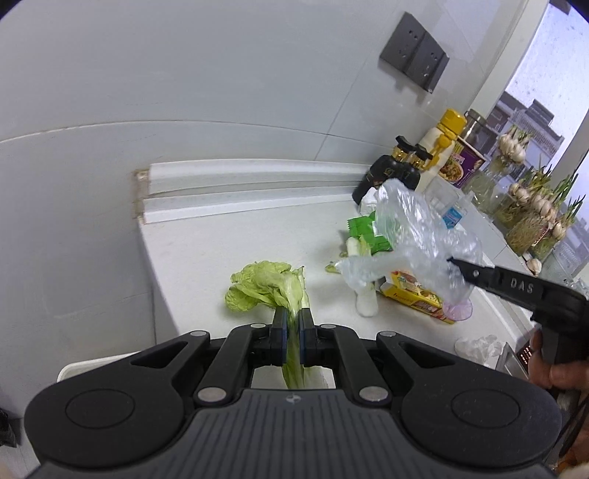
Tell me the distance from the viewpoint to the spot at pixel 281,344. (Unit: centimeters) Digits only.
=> 9.6
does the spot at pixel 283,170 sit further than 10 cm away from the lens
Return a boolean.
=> True
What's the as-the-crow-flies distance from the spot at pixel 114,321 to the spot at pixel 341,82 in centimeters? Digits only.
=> 51.8
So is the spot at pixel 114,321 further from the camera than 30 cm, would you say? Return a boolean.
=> True
